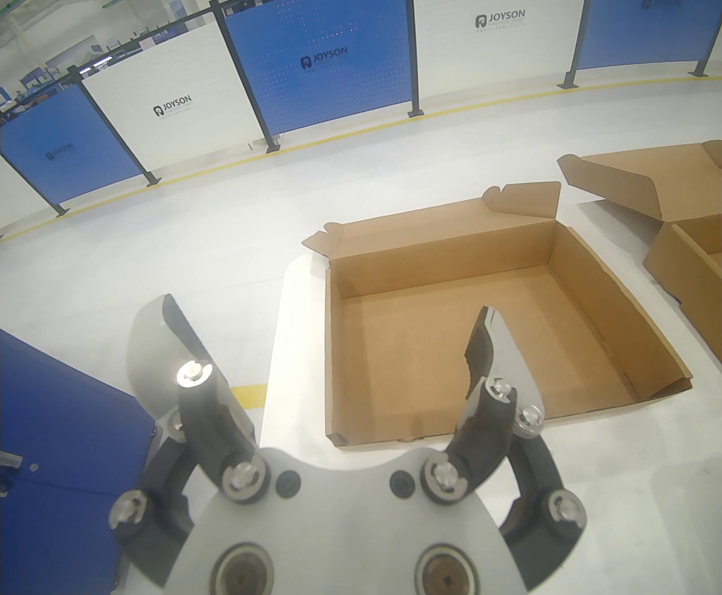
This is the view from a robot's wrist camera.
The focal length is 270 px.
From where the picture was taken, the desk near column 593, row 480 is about 22.1 cm away.
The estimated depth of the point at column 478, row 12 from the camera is 209.2 cm.
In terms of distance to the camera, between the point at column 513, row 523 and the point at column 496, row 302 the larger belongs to the point at column 496, row 302.
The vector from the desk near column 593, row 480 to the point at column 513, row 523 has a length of 25.7 cm.
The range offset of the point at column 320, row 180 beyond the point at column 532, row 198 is 194.4 cm.
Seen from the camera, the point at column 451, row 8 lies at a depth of 207.7 cm.
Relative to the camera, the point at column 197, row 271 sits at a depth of 188.7 cm.
